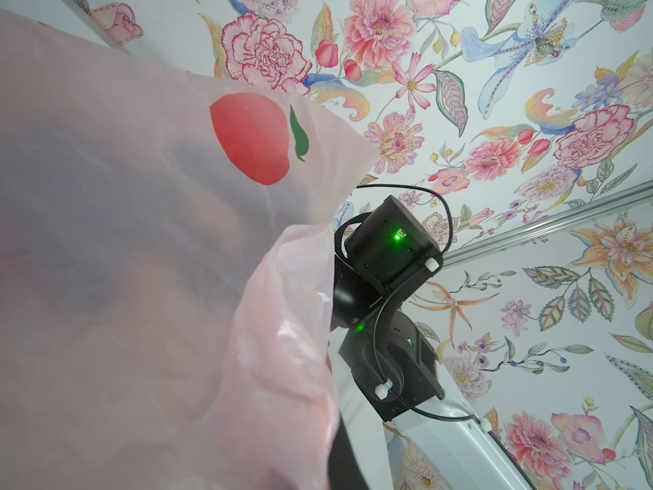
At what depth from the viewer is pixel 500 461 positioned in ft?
0.810

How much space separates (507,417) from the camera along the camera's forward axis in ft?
2.341

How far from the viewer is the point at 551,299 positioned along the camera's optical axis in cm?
77.7

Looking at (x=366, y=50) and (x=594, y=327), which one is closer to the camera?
(x=366, y=50)

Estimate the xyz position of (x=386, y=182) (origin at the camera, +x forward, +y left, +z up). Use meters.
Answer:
(0.702, -0.151, 0.149)

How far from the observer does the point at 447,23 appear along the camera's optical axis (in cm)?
44.7

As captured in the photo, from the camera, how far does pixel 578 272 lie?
775 mm

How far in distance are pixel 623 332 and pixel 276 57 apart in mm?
953

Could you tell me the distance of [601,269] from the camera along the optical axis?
75.4 cm

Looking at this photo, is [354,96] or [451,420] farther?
[354,96]

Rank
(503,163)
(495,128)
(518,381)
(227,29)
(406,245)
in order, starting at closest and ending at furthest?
1. (406,245)
2. (227,29)
3. (495,128)
4. (503,163)
5. (518,381)

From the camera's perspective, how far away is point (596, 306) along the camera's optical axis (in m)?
0.726

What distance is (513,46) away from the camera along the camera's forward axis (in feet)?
1.593

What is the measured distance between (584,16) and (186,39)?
64.8 centimetres

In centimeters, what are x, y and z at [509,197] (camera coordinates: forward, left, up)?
(77.5, -50.2, 12.4)

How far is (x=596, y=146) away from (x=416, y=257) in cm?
74.7

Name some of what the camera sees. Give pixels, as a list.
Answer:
- plastic bag (97, 254)

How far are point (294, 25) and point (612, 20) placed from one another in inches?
20.85
